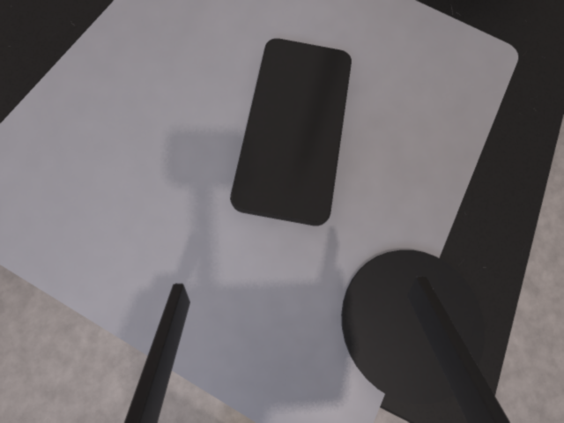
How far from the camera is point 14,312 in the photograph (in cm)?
103.1

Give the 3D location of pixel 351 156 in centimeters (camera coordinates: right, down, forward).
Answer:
(5.7, -4.5, 21.5)

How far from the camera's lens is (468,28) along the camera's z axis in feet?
0.820

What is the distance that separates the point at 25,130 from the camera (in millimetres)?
207

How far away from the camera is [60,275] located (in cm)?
18.4

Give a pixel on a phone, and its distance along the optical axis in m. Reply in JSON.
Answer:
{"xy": [293, 134], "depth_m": 0.208}

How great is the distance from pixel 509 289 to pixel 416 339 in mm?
85

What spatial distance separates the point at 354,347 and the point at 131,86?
0.875 feet

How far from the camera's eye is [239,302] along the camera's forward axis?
18.6 centimetres

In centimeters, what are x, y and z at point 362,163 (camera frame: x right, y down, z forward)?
(6.6, -3.9, 21.4)

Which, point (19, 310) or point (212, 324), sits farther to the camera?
point (19, 310)

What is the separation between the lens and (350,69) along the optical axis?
0.225m

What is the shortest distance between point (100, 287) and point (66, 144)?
116mm

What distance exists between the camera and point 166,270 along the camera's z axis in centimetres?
18.8

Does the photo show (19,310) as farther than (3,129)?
Yes

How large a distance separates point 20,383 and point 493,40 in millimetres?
1596

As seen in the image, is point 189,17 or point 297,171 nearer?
point 297,171

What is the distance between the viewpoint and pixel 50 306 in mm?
1041
